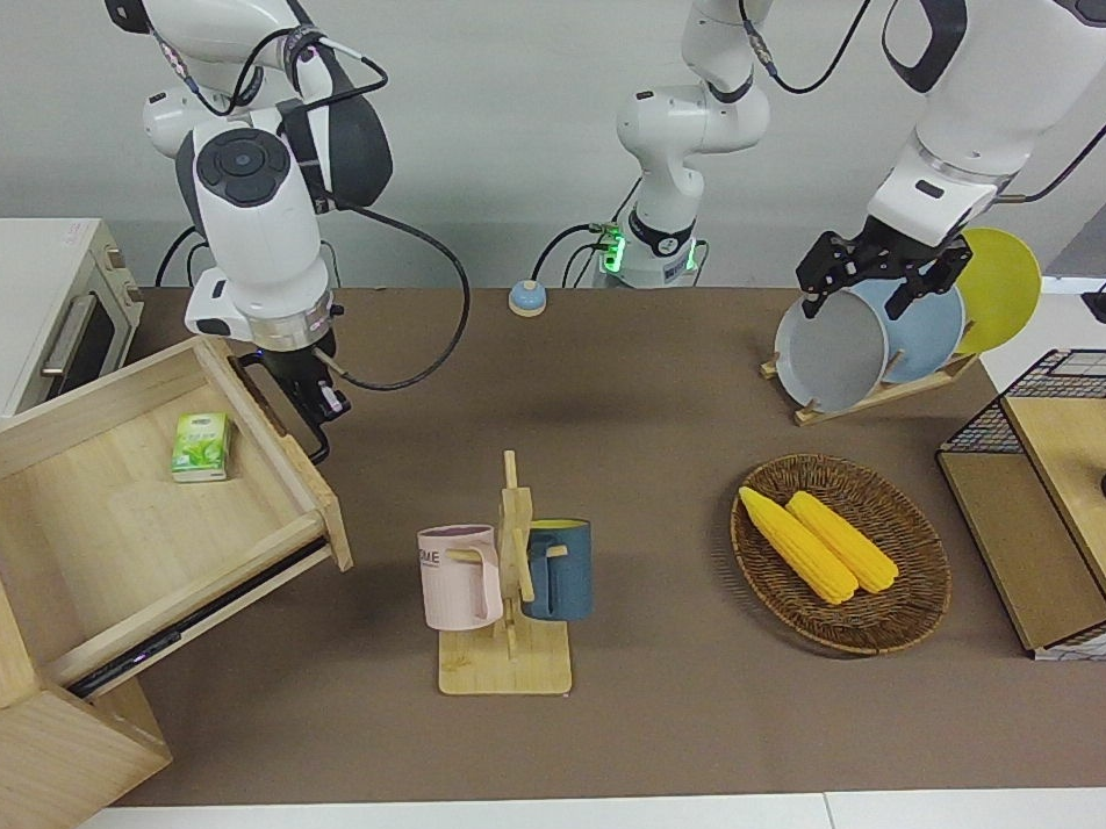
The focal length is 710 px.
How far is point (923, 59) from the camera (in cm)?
57.2
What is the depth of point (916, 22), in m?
0.576
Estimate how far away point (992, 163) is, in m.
0.562
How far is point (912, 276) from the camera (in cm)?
70.6
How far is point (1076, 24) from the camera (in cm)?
47.9
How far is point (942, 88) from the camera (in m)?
0.572
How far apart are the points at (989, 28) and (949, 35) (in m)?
0.030
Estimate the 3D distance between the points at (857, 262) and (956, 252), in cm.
9.2
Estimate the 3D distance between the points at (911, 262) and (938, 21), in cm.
21.7
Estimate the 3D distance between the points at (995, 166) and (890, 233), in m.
0.099
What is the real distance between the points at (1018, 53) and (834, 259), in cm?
21.6
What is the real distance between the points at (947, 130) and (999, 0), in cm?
9.0
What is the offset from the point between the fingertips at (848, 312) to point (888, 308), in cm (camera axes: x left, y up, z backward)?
-4.3, 0.5, 0.1
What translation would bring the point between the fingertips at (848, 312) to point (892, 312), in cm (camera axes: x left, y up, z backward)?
-4.4, -0.1, 0.7
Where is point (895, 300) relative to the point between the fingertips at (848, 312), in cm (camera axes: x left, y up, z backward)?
-4.3, 1.2, 1.3
